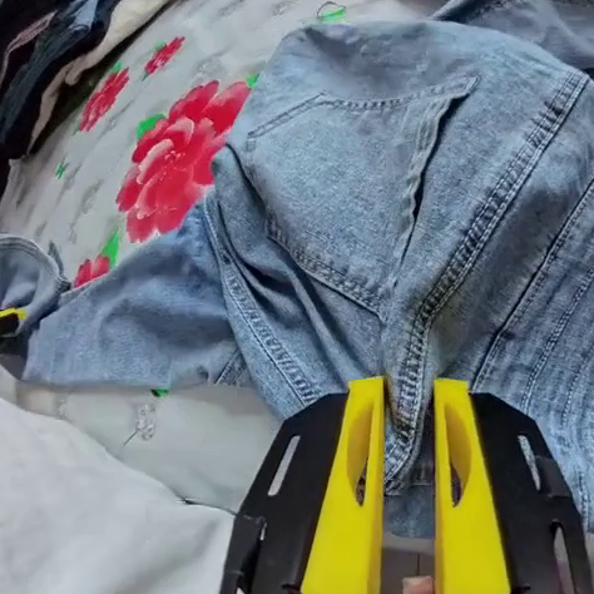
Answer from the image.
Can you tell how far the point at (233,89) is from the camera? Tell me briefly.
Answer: Roughly 465 mm.
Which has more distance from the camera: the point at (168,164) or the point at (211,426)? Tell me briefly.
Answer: The point at (168,164) is farther.
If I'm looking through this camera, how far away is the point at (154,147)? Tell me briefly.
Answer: Looks like 528 mm.
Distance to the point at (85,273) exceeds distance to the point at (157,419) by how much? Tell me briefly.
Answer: Just about 159 mm.
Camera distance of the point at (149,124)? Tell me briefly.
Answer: Around 558 mm.
